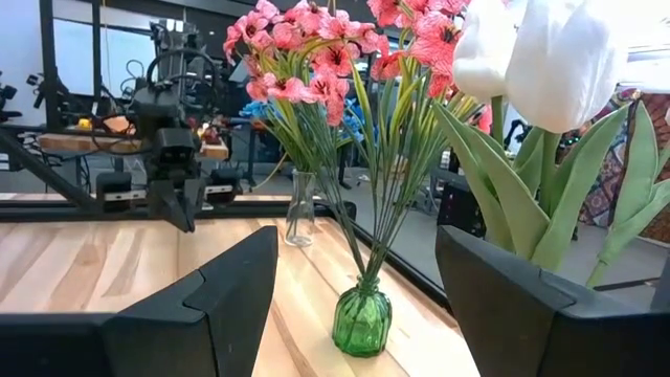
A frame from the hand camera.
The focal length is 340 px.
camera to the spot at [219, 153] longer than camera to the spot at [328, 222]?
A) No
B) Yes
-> B
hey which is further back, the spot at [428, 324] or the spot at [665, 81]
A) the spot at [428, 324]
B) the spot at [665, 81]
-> B
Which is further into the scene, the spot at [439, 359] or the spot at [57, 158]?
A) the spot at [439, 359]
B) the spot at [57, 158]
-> B
